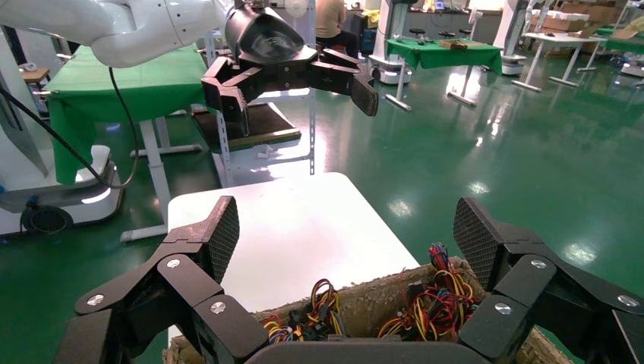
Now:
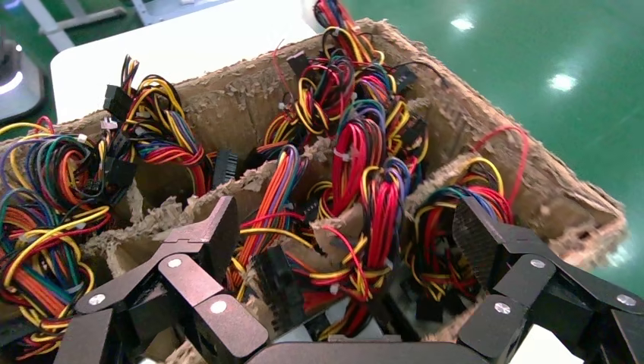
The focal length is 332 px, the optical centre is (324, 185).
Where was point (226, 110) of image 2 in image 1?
[359, 309]
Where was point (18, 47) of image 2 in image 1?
[115, 167]
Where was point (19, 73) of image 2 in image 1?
[109, 188]
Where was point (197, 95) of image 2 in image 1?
[347, 300]
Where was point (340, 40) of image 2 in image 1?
[445, 278]
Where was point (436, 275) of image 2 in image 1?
out of view
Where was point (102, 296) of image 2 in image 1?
on the gripper
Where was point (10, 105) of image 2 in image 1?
[91, 211]
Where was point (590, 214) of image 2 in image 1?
out of view
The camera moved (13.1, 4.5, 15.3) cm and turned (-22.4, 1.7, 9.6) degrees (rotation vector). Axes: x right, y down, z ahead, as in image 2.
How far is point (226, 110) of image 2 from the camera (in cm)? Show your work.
Match in image 1: (359, 309)
Lens distortion: small
With the camera's turn undone = (359, 309) rotated by (22.4, -1.7, -9.6) degrees = (356, 168)
Disparity in x = 356 - 226 = 130 px
Pixels from centre = 356 - 324 = 32 px
Depth = (focal length · move right - pixels from centre · move ahead) / disparity = (332 · 13.1 - 32 · 15.3) / 130 = (4349.2 - 489.6) / 130 = 3859.6 / 130 = 29.7 cm
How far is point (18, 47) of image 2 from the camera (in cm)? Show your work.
Match in image 1: (115, 167)
Lens distortion: small
With the camera's turn undone = (115, 167) rotated by (22.4, -1.7, -9.6) degrees = (71, 68)
Disparity in x = 71 - 18 = 53 px
Pixels from centre = 71 - 324 = -253 px
Depth = (focal length · move right - pixels from centre · move ahead) / disparity = (332 · 13.1 - (-253) · 15.3) / 53 = (4349.2 - (-3870.9)) / 53 = 8220.1 / 53 = 155.1 cm
